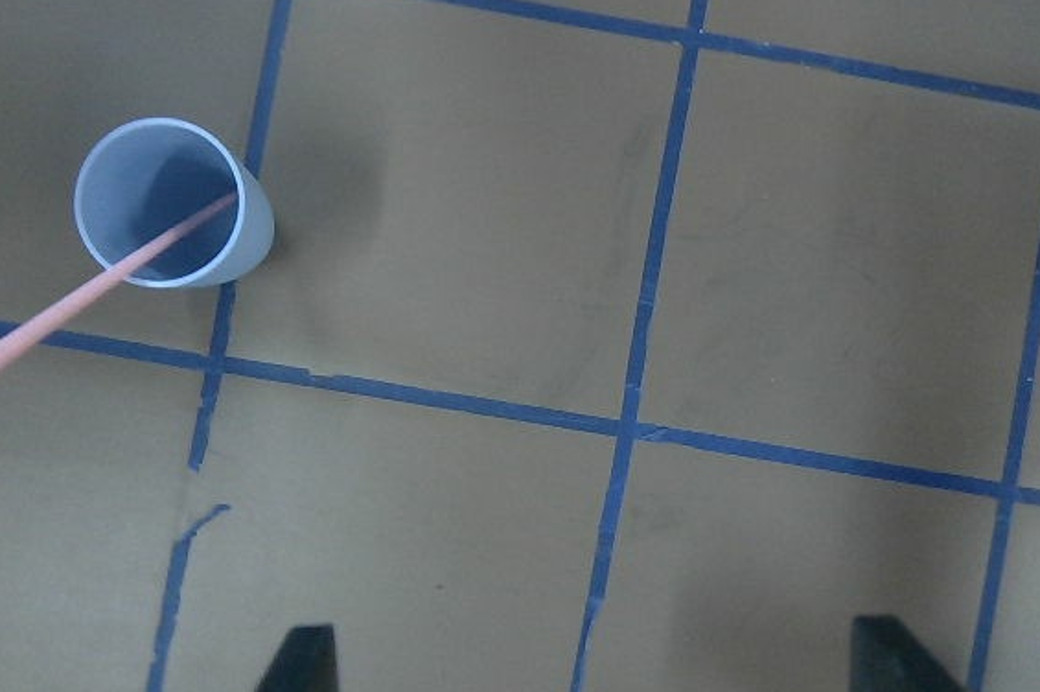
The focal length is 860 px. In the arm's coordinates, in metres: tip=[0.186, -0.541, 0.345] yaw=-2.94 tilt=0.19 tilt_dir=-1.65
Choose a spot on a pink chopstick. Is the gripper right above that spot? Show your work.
Pink chopstick: pixel (8, 348)
Going straight down, the gripper lands at: (517, 470)
Gap right in the image: about -0.189 m
Gap up in the image: about 0.065 m
Image right, in the arm's axes = (cos(yaw), sin(yaw)) = (cos(-2.94), sin(-2.94)) = (-0.980, -0.200)
Image up, in the arm's axes = (-sin(yaw), cos(yaw)) = (0.200, -0.980)
Move = gap right * image right + gap up * image up = -0.189 * (-0.980, -0.200) + 0.065 * (0.200, -0.980) = (0.198, -0.026) m
New position = tip + move = (0.186, -0.541) + (0.198, -0.026) = (0.384, -0.567) m
Distance to move = sqrt(0.198^2 + (-0.026)^2) = 0.200 m
Lined up (within 0.02 m)? 0.200 >= 0.02, so no
